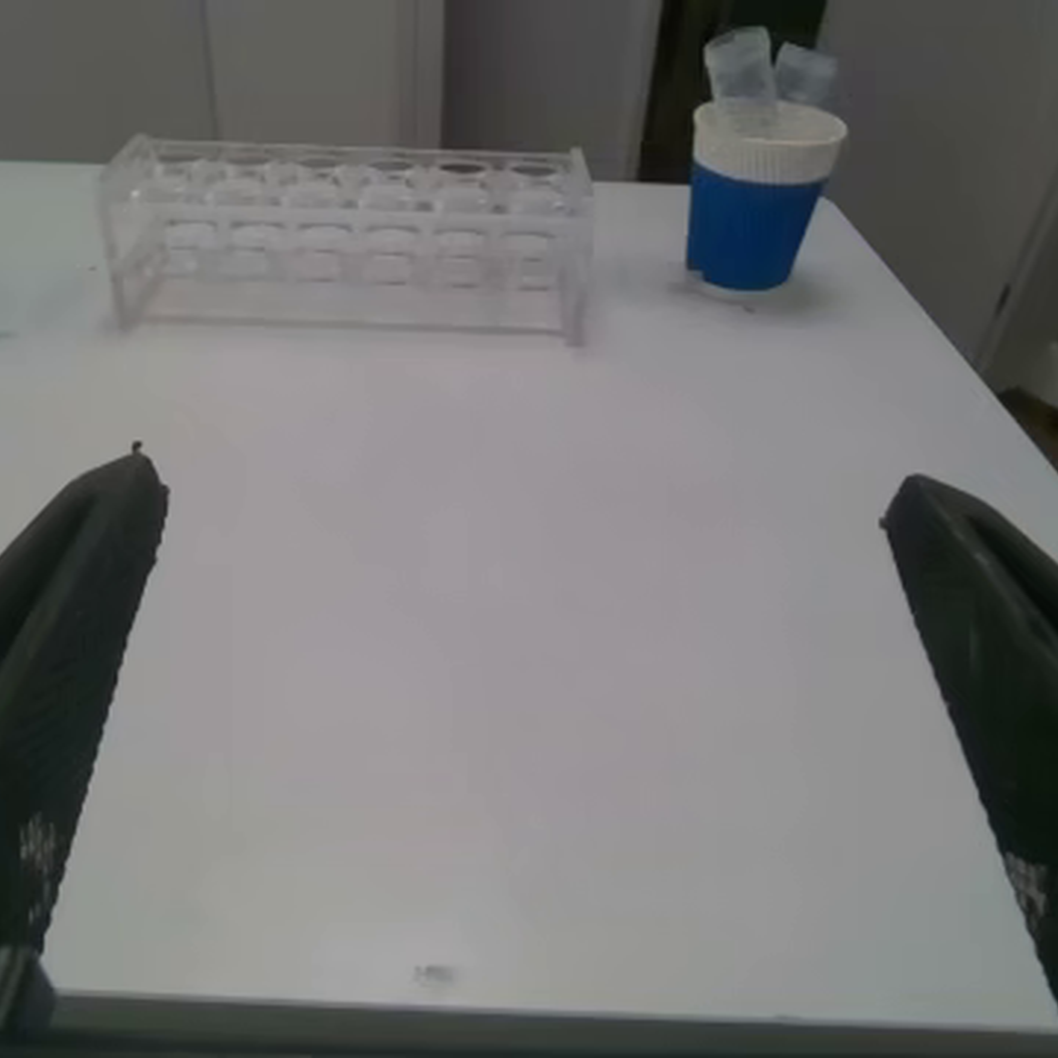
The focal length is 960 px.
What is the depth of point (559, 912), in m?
0.25
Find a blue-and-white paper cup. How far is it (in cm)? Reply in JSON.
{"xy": [756, 186], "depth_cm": 48.4}
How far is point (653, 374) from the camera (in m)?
0.47
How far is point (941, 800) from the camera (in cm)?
27.7
